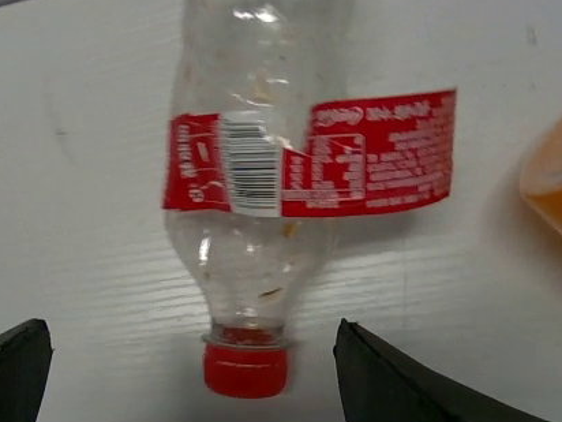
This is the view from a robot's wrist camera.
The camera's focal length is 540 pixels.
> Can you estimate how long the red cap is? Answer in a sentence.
It measures roughly 1.2in.
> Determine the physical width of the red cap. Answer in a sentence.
It's about 0.7in across.
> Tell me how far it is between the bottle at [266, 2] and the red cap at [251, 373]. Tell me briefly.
~4.6in
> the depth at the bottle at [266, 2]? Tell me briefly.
Roughly 6.2in.
